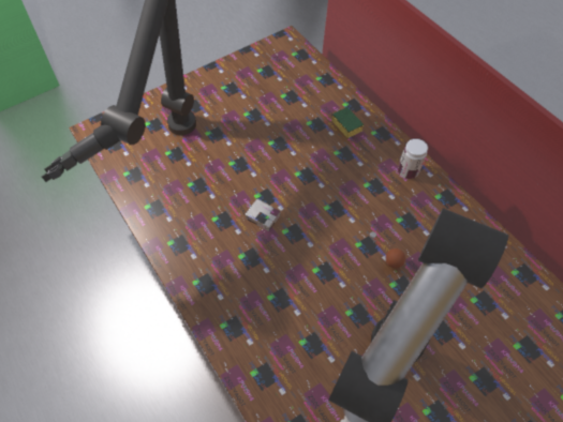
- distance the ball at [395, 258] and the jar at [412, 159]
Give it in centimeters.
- approximately 33 centimetres
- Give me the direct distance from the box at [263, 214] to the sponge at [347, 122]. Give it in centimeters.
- approximately 46 centimetres
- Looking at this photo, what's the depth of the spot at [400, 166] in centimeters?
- approximately 171 centimetres
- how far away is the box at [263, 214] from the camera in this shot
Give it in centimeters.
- approximately 162 centimetres
